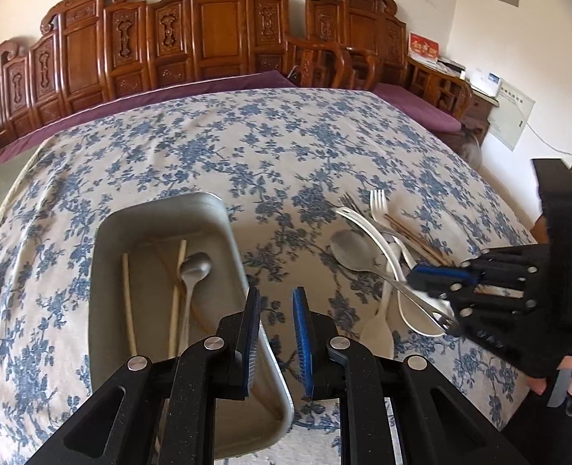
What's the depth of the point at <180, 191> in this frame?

30.0 cm

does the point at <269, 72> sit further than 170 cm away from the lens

Nope

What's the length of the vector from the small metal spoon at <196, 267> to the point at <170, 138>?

27.9 cm

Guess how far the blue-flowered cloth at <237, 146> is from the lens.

38.2 cm

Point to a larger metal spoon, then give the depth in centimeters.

<349, 248>, 26.4 cm

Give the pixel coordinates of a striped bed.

I can't spot any striped bed.

